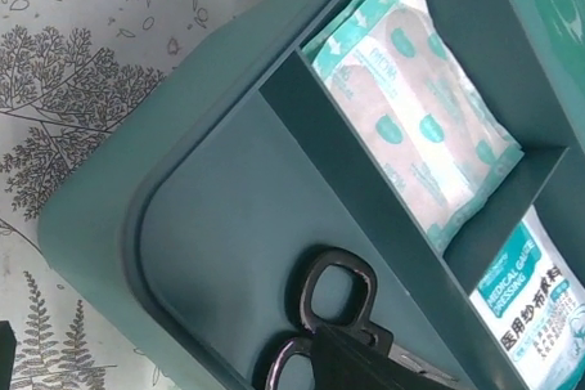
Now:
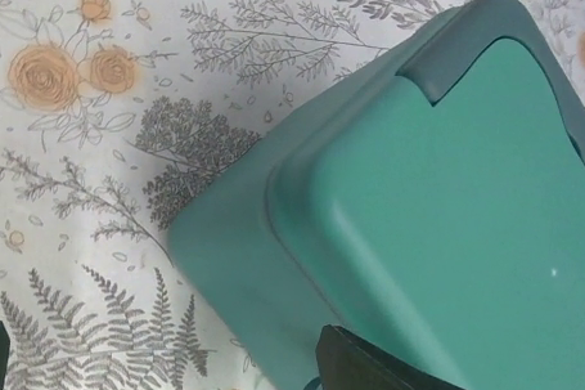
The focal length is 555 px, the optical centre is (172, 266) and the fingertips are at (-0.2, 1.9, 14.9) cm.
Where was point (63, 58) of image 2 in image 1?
out of view
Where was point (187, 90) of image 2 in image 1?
[52, 15]
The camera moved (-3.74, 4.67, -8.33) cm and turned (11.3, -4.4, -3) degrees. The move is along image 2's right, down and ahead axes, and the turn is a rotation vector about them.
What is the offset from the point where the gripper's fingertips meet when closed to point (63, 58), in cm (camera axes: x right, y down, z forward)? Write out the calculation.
Same point in image 1: out of view, so can't triangulate
Depth ≈ 31.7 cm
Right of the camera = (x - centre x) · depth / focal length = (63 - 172) · 31.7 / 555 = -6.2 cm
Down from the camera = (y - centre y) · depth / focal length = (58 - 266) · 31.7 / 555 = -11.9 cm
Offset = (right, down, depth) - fingertips = (-6.2, -11.9, 31.7) - (-0.2, 1.9, 14.9) = (-6.0, -13.8, 16.8) cm
Between the fingers? no
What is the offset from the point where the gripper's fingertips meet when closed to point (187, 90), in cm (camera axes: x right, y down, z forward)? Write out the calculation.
Same point in image 1: (52, 15)
Lens distortion: small
Corrected for the turn = (52, 15) rotated by (-11.3, 4.4, 3) degrees = (112, 135)
Parallax in x = 112 - 187 = -75 px
Pixels from centre = 112 - 172 = -60 px
Depth = (focal length · move right - pixels from centre · move ahead) / parallax = (555 · (-3.74) - (-60) · (-8.33)) / (-75) = (-2075.7 - 499.8) / (-75) = -2575.5 / (-75) = 34.3 cm
Right of the camera = (x - centre x) · depth / focal length = (187 - 172) · 34.3 / 555 = 0.9 cm
Down from the camera = (y - centre y) · depth / focal length = (90 - 266) · 34.3 / 555 = -10.9 cm
Offset = (right, down, depth) - fingertips = (0.9, -10.9, 34.3) - (-0.2, 1.9, 14.9) = (1.1, -12.8, 19.4) cm
Between the fingers? no
